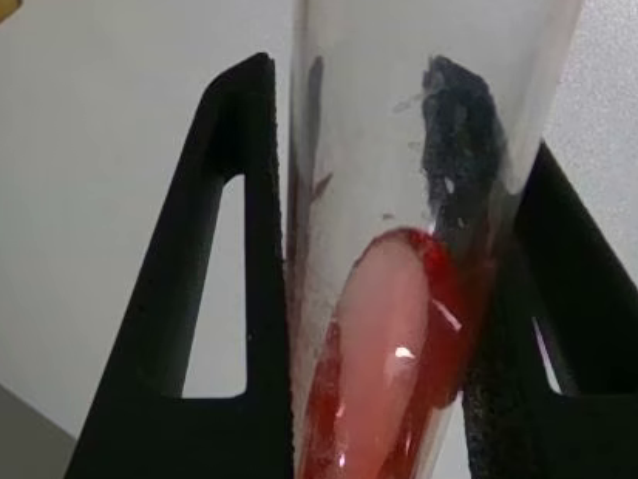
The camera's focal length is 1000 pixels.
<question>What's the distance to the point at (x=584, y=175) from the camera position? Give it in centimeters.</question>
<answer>Its depth is about 24.6 centimeters.</answer>
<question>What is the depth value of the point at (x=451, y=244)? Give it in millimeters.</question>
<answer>That's 91 millimeters.</answer>
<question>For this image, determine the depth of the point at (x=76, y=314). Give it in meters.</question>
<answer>I'd estimate 0.528 meters.</answer>
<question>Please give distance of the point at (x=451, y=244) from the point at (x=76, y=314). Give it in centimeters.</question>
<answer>About 46.0 centimeters.</answer>
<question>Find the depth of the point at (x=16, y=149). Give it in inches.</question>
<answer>It's about 17.0 inches away.</answer>
